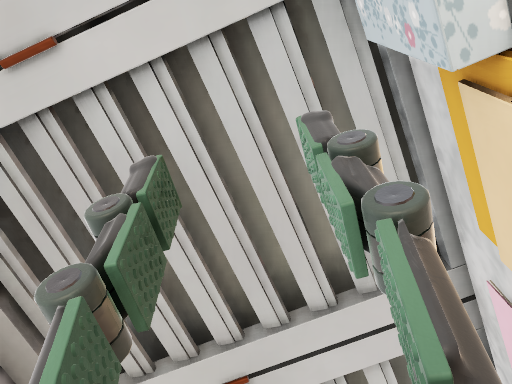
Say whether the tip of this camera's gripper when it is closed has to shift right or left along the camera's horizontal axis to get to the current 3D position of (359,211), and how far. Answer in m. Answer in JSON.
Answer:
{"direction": "right", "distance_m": 0.035}

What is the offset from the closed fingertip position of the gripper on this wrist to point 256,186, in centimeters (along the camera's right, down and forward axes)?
(0.7, -0.3, 28.8)

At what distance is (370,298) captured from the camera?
503 millimetres

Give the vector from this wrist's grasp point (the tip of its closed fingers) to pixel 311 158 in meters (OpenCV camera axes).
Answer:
(0.025, -0.009, -0.015)

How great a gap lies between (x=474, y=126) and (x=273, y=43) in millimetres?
187

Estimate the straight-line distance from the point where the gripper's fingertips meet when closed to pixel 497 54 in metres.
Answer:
0.159

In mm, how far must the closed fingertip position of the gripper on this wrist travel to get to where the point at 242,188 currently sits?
340

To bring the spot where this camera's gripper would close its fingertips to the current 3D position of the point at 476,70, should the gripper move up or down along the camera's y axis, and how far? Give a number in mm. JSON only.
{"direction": "up", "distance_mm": 66}

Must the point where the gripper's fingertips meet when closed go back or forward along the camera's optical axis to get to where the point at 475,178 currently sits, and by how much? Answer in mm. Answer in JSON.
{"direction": "forward", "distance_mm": 168}

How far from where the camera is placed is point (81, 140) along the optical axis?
48.2cm

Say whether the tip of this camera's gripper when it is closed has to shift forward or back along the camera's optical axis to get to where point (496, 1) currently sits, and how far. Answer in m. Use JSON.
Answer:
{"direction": "forward", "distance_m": 0.048}

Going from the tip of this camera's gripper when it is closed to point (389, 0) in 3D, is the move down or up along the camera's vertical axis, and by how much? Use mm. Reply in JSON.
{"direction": "up", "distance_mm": 112}

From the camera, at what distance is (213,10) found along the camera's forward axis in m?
0.382

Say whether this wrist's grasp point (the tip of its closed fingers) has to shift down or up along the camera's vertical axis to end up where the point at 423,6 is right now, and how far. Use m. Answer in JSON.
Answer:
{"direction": "up", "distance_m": 0.089}

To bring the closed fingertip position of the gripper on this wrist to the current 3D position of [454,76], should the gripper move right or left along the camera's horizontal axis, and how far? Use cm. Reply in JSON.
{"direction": "right", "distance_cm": 13.4}

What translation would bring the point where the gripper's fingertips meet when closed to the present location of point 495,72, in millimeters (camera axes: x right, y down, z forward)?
(131, -60, 75)

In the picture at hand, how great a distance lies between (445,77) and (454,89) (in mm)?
13

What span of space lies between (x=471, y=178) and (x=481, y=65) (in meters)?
0.113

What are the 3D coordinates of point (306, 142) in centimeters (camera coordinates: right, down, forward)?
(1.8, -1.7, 16.6)

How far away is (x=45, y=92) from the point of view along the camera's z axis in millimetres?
402
